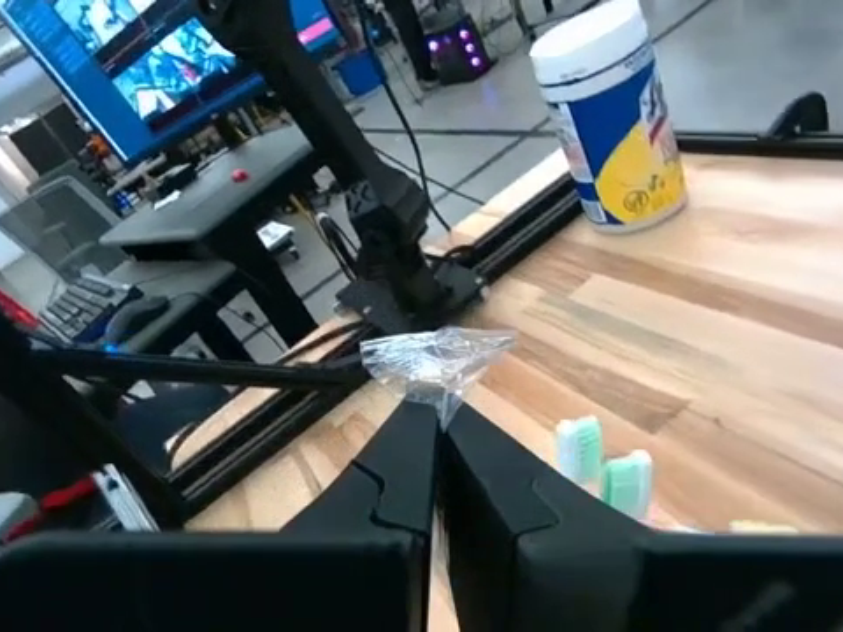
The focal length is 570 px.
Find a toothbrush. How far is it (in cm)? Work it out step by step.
Location: (578, 432)
Edge pixels: (557, 450), (603, 450)
Size in pixels = 603 - 557 = 46 px
Real size ≈ 1.6 cm
Distance = focal length * real size / size in pixels = 570 * 1.6 / 46 = 19.8 cm
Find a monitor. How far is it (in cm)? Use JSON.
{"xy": [144, 72], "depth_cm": 114.6}
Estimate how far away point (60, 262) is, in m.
2.59
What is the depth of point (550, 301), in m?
0.60
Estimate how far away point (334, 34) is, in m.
0.94
